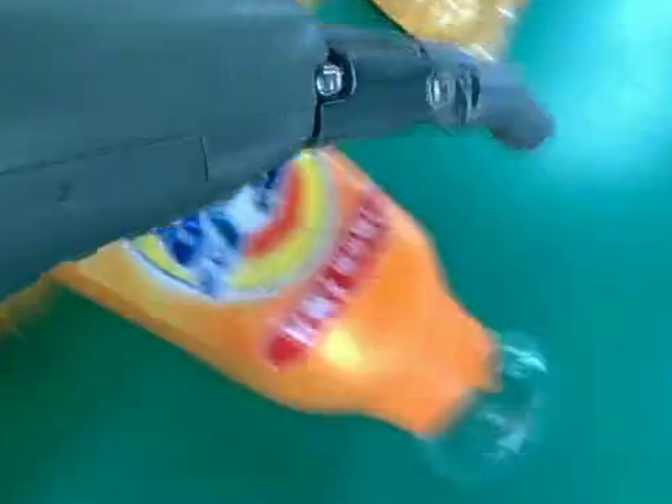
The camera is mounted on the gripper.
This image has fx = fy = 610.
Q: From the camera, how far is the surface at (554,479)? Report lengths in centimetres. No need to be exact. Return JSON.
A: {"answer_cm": 27}
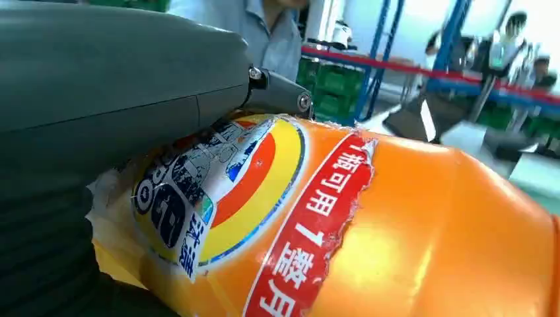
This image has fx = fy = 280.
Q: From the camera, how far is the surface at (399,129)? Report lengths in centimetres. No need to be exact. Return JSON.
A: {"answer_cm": 71}
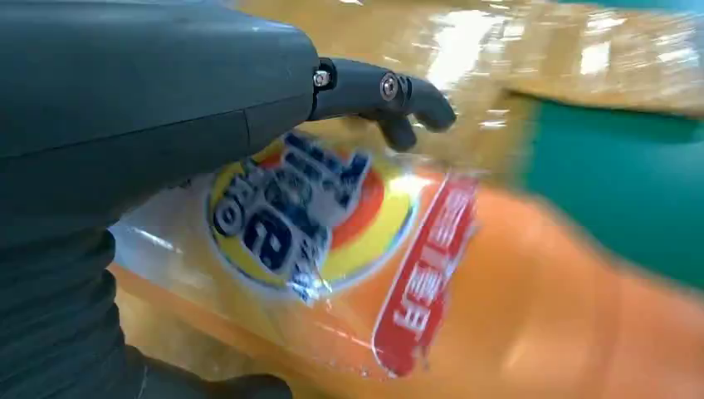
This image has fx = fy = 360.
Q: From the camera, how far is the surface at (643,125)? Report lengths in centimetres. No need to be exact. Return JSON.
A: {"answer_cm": 19}
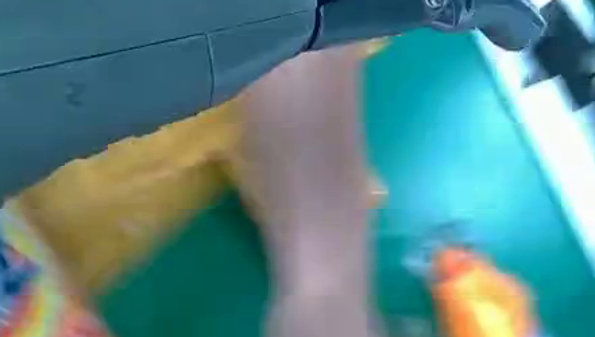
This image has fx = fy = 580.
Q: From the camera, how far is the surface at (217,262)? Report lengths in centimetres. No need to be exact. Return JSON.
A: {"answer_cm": 37}
